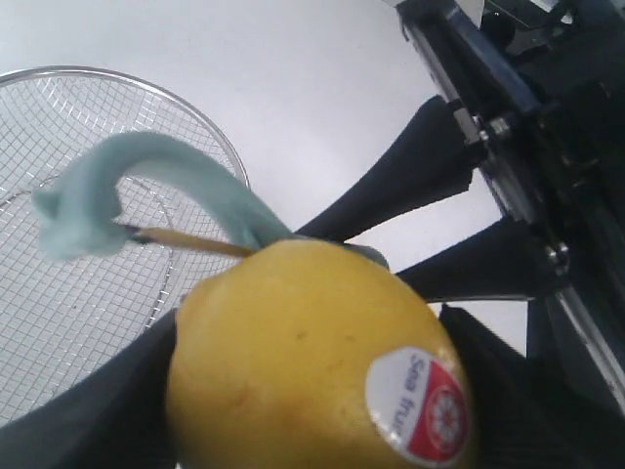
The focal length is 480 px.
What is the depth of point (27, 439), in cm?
6.5
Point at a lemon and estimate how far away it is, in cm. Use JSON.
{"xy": [311, 362], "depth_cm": 7.7}
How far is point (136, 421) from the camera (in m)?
0.080
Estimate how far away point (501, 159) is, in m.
0.144
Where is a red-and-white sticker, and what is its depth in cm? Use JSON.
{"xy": [415, 400], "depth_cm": 7.7}
